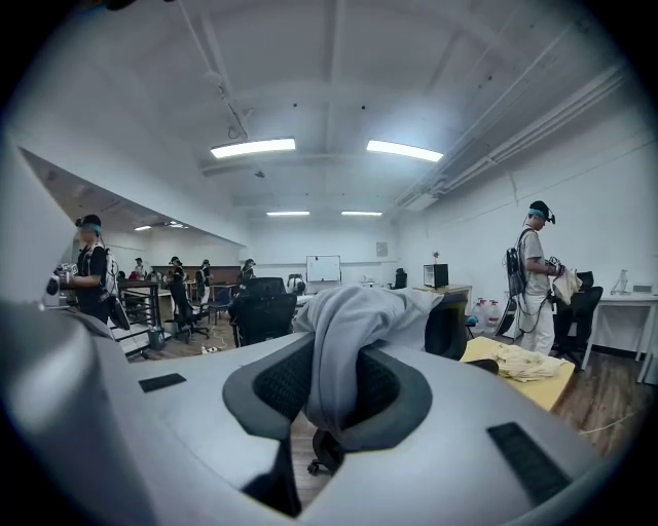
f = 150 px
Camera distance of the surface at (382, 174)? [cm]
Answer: Maybe 365.8 cm.
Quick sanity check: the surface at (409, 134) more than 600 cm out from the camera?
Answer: No
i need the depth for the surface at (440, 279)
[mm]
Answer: Its depth is about 2895 mm.
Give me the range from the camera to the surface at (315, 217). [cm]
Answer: It's roughly 577.8 cm from the lens.
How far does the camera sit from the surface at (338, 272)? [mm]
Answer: Approximately 5656 mm.
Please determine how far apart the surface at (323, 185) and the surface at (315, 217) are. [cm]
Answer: About 169.0 cm.
